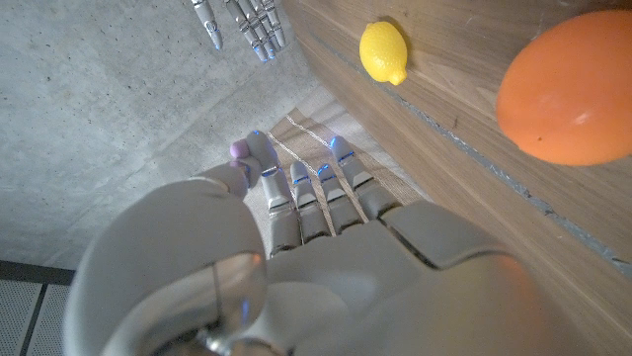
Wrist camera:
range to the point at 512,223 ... 12.0 inches
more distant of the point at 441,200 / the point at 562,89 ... The point at 441,200
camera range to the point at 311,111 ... 33.4 inches
